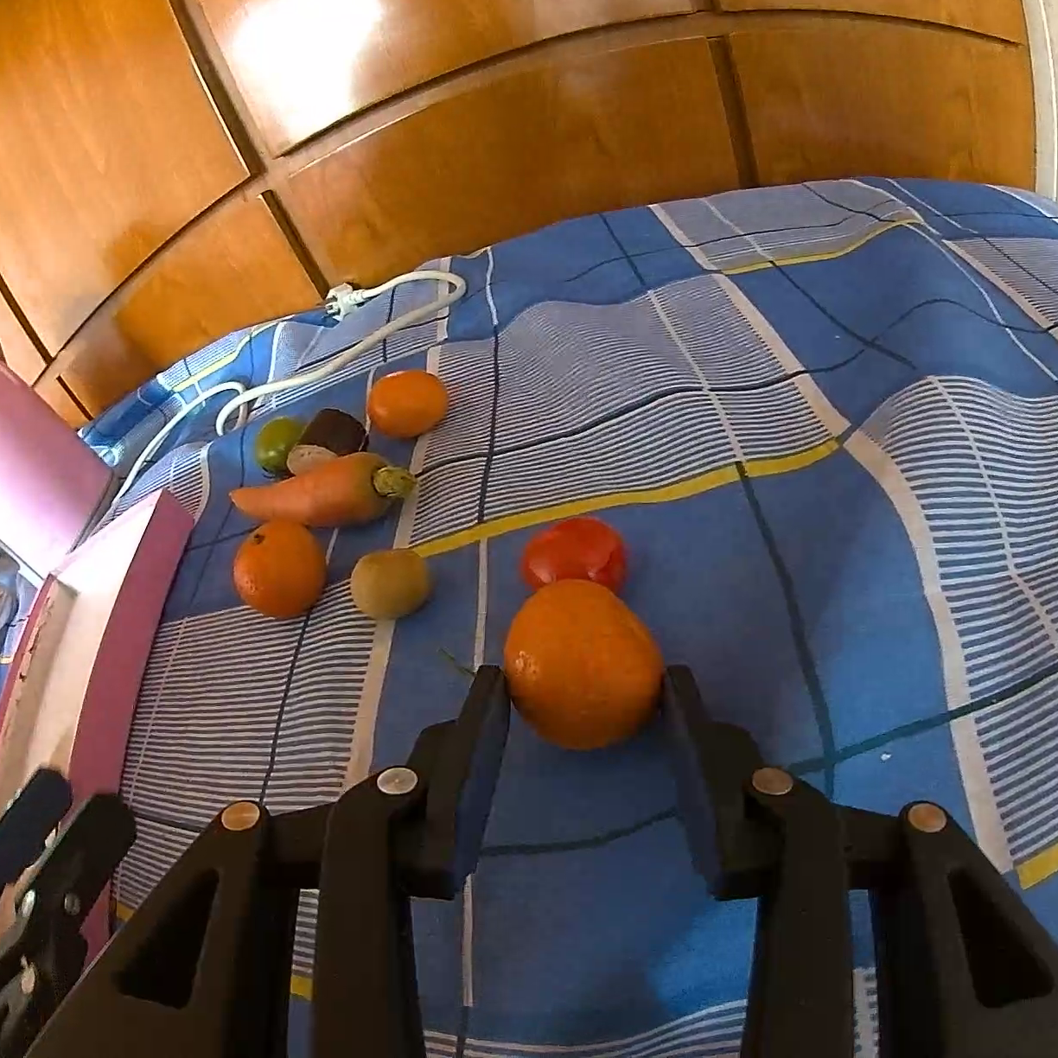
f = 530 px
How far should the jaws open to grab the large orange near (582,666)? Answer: I'd say 3.8cm.
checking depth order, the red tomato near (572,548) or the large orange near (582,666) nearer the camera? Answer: the large orange
